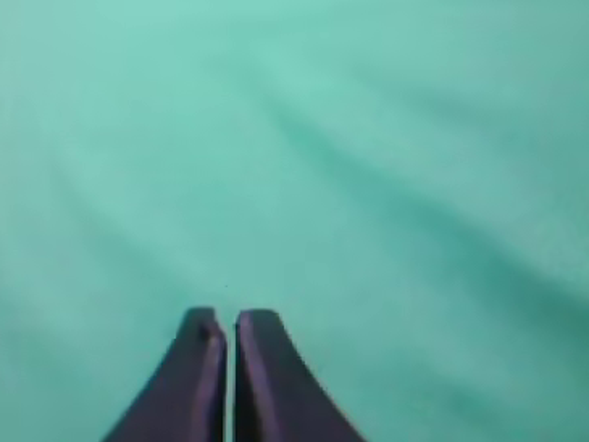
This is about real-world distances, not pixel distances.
Distance (point (x=199, y=213), point (x=546, y=50)) - 17.9 cm
point (x=94, y=162) depth (from camera) - 37.2 cm
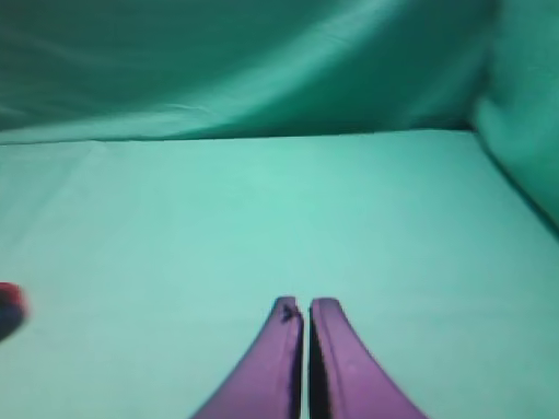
Distance (point (x=279, y=173), point (x=503, y=335)) - 30.1 cm
point (x=445, y=228) depth (from camera) - 52.6 cm
